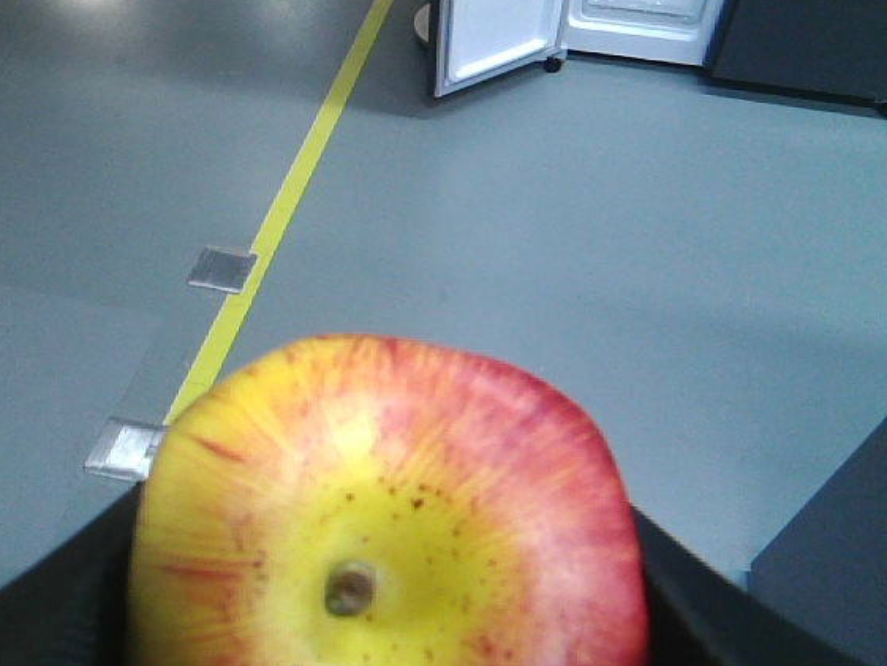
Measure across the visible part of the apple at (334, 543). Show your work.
Real size ≈ 6.3 cm
Opposite edges: (135, 543), (636, 543)
Apparent size = 636 − 135 = 501 px
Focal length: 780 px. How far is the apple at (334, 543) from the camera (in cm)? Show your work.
Distance = focal length × real size / apparent size = 780 × 6.3 / 501 = 9.8 cm
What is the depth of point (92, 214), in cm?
175.7
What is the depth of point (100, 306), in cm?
158.8
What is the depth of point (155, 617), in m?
0.094
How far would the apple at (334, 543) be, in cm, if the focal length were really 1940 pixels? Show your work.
Distance = focal length × real size / apparent size = 1940 × 6.3 / 501 = 24.4 cm
